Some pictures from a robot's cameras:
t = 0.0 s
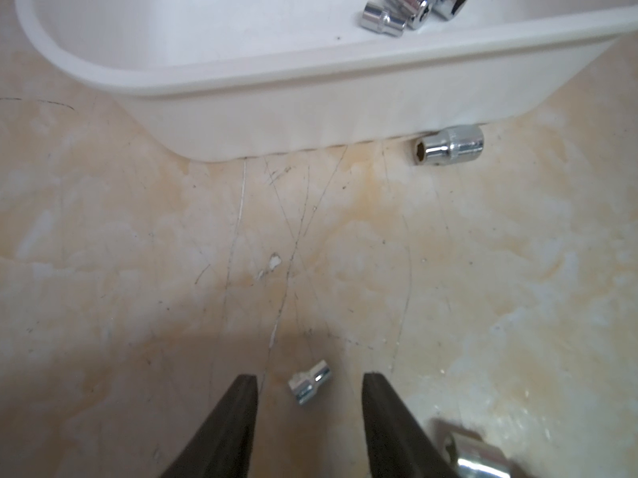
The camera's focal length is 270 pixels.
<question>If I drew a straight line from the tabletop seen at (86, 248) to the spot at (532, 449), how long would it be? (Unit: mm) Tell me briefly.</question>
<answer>~219mm</answer>
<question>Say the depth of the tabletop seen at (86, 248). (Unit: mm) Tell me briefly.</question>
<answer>Depth: 129mm.</answer>
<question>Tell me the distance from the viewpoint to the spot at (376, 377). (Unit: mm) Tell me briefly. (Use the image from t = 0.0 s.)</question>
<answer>92mm, roughly.</answer>
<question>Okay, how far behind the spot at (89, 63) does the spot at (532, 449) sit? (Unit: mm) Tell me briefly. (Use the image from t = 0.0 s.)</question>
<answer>Just about 41mm.</answer>
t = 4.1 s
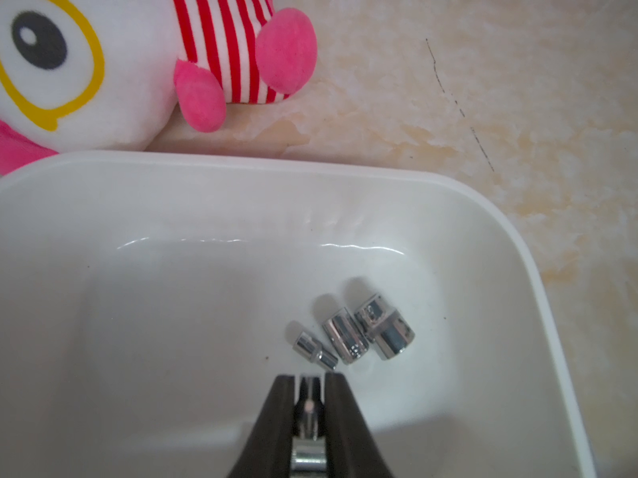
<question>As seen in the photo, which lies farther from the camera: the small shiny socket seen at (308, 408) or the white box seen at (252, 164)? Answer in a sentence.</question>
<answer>That would be the white box.</answer>
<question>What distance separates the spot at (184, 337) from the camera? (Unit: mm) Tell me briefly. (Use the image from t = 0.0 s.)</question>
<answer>About 121mm from the camera.</answer>
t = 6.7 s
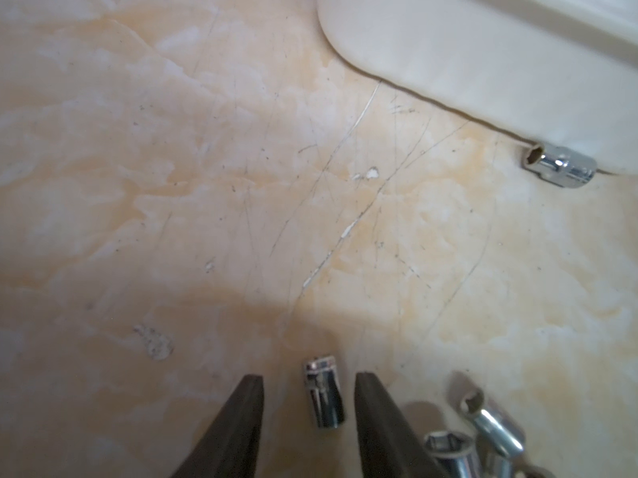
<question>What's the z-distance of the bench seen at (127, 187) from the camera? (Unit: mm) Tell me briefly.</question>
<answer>Roughly 114mm.</answer>
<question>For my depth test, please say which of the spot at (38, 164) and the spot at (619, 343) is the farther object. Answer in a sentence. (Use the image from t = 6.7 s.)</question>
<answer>It's the spot at (619, 343).</answer>
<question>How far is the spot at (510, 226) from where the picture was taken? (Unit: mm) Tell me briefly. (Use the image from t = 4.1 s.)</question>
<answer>Maybe 133mm.</answer>
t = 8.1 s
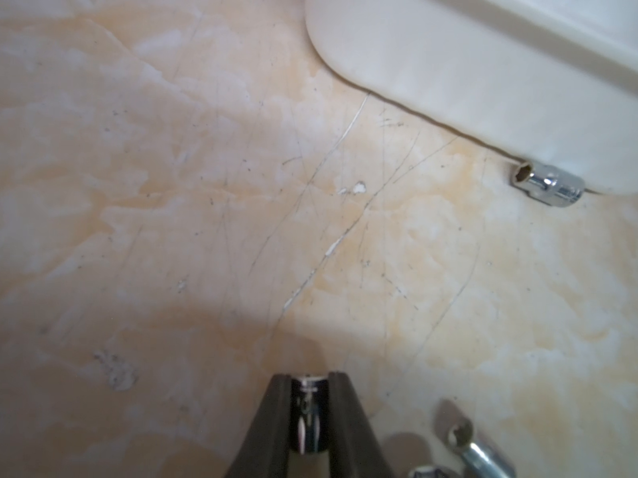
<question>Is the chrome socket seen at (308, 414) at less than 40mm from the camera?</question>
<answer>nope</answer>
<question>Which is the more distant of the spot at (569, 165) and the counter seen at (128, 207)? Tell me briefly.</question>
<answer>the spot at (569, 165)</answer>
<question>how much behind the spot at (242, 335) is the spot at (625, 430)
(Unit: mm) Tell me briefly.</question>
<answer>25mm.</answer>
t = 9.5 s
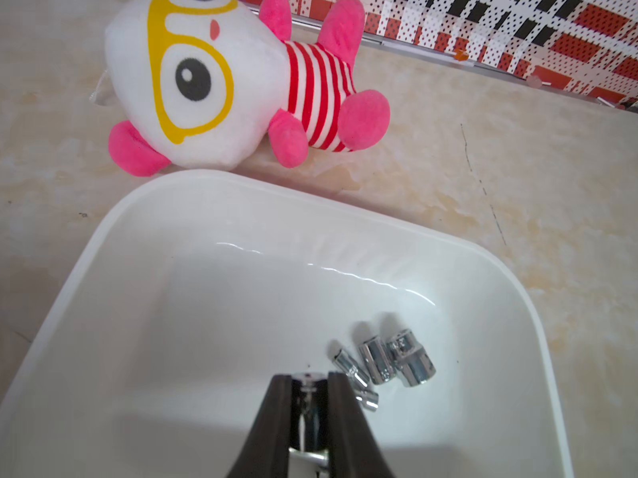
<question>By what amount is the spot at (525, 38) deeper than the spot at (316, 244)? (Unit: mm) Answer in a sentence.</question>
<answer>I'd say 218mm.</answer>
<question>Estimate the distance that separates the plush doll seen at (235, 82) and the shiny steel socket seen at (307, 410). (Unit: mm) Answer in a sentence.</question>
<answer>That's roughly 175mm.</answer>
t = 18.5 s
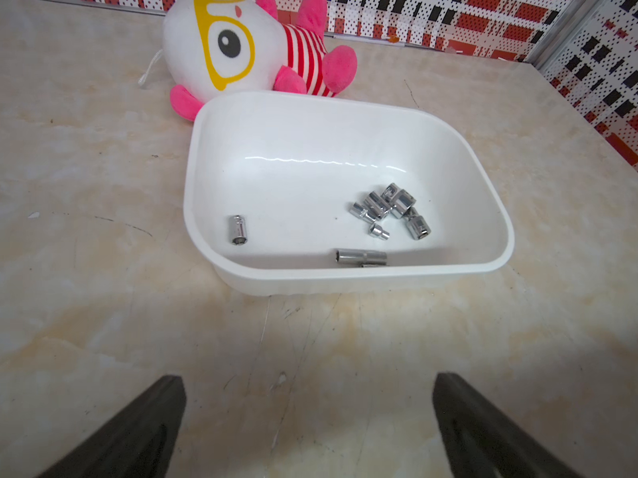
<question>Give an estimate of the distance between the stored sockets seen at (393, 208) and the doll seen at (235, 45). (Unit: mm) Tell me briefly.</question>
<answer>Approximately 209mm.</answer>
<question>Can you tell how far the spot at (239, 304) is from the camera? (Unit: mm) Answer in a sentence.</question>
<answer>I'd say 205mm.</answer>
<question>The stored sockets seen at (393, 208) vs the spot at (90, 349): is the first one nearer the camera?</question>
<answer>nope</answer>
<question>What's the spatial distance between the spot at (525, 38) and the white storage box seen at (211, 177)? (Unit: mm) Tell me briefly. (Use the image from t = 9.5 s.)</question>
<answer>Approximately 518mm.</answer>
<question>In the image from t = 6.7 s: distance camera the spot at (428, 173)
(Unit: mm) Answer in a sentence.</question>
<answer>The camera is 146mm from the spot at (428, 173).</answer>
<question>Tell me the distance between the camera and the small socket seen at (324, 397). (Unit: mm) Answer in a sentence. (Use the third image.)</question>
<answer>Its depth is about 99mm.</answer>
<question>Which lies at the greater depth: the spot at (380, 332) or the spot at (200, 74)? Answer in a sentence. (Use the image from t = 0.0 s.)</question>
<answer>That's the spot at (380, 332).</answer>
